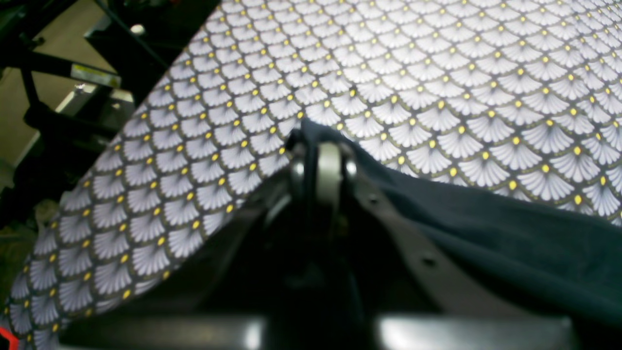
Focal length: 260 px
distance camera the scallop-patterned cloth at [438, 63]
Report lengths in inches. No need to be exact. 10 in.
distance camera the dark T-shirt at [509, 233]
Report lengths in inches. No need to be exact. 6 in.
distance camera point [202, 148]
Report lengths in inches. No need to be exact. 10 in.
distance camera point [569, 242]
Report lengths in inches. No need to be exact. 6 in.
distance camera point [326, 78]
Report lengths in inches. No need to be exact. 10 in.
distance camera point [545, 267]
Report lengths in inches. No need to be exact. 6 in.
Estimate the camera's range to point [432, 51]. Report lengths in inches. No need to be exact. 10 in.
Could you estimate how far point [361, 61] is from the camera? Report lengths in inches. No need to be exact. 11 in.
